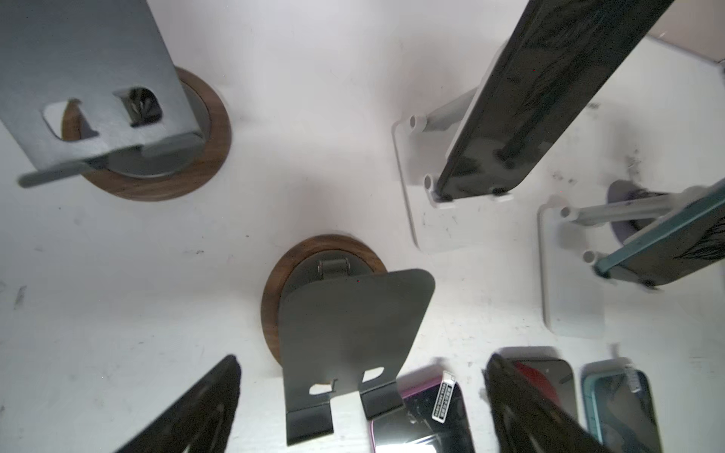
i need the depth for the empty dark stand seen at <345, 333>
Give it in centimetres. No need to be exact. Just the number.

11

